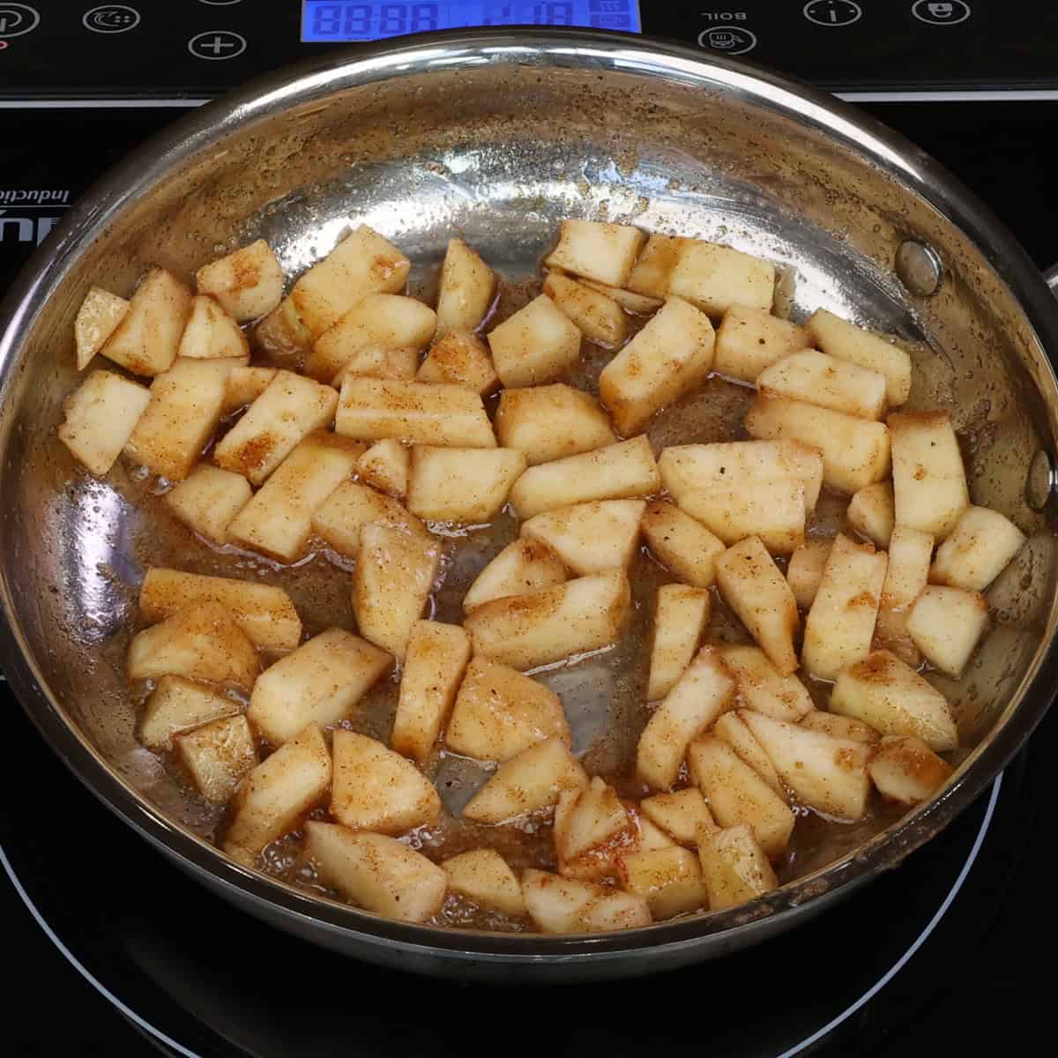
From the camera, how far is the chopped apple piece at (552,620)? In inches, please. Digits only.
20.3
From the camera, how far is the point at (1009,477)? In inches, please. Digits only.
21.5
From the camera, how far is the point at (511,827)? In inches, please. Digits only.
19.3
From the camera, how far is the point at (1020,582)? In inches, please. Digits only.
20.6
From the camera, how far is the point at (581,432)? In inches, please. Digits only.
21.9
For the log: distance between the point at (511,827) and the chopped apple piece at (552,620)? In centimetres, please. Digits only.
5.3
